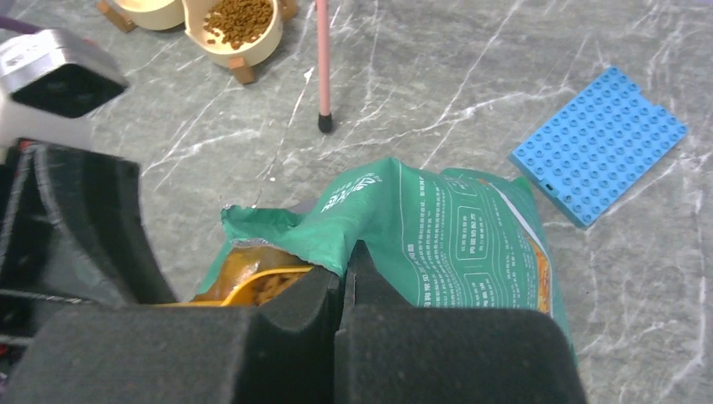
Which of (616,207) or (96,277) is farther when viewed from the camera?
(616,207)

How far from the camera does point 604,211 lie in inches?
18.21

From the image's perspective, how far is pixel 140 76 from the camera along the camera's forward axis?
0.540m

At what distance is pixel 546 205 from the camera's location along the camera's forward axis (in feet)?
1.535

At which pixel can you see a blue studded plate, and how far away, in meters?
(599, 143), 0.463 meters

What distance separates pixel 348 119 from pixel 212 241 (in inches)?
9.66

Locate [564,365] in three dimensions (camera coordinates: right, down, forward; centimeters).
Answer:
(1.7, 1.4, 3.0)

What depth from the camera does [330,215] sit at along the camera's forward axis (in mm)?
148

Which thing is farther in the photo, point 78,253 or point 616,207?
point 616,207

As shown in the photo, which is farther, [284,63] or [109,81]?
[284,63]

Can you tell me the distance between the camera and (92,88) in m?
0.207

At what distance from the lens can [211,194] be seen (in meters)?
0.493

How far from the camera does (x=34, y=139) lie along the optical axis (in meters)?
0.200

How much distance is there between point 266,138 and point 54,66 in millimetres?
325

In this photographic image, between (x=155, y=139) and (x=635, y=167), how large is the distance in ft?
2.107

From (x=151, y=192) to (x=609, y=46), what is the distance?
67.4cm

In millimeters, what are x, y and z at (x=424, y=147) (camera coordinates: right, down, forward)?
(83, -71, 494)

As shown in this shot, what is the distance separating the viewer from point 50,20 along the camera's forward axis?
22.44 inches
